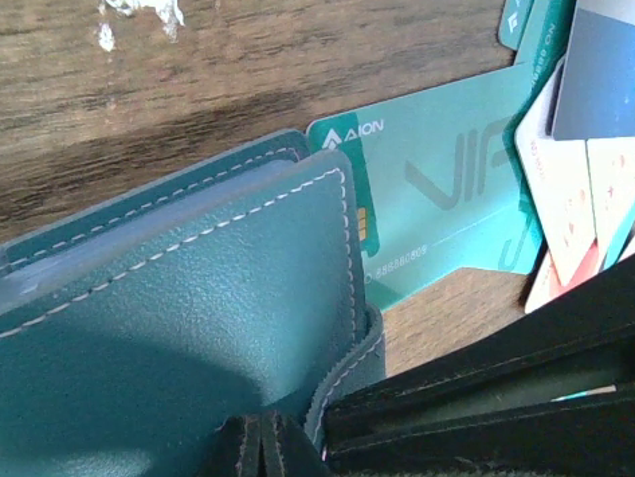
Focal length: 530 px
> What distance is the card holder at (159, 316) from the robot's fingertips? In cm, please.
~3.5 centimetres
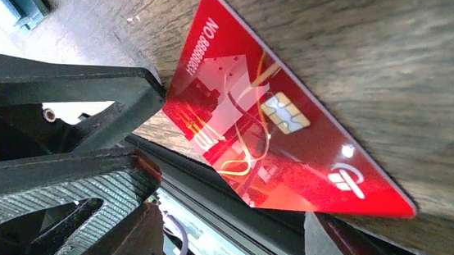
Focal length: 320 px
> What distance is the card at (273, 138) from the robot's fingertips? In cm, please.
~3.5 centimetres
